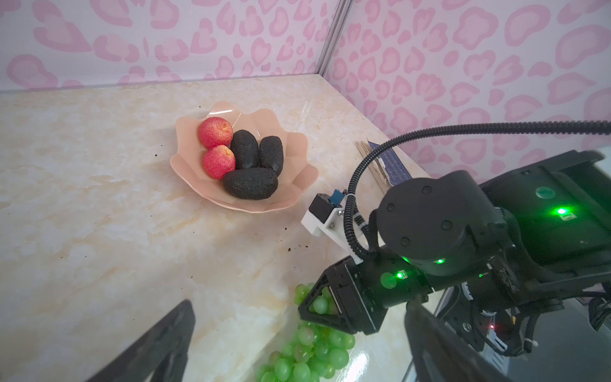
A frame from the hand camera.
[request] For the fruit bowl at pixel (298, 177), what's the left/right correction for the gripper?
[reply] right: 4 millimeters
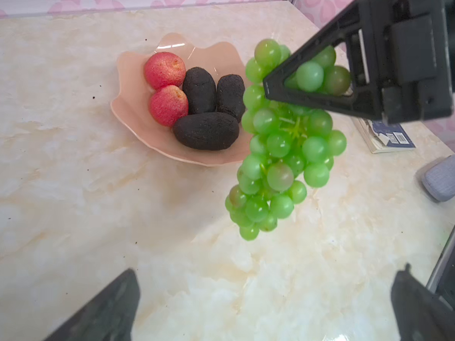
[request] For the fruit bowl at pixel (217, 58), what's the left/right correction for the gripper?
[reply] left: 78 millimeters
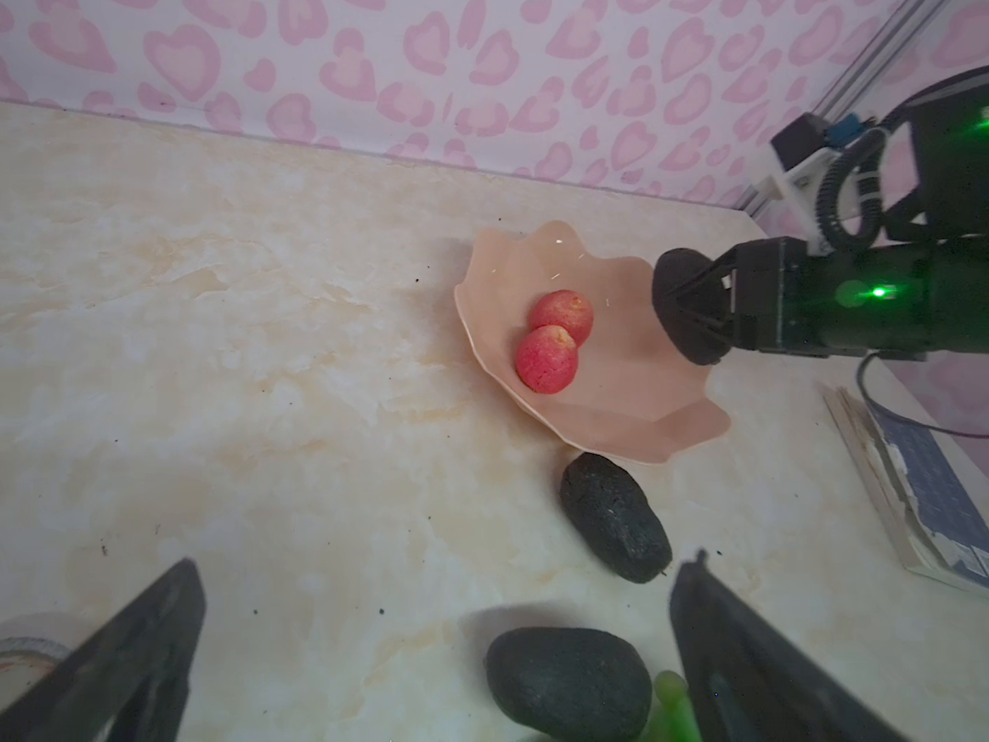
[request] For the fruit bowl at pixel (635, 411), what's the left/right correction for the gripper?
[reply] right: 184 millimeters
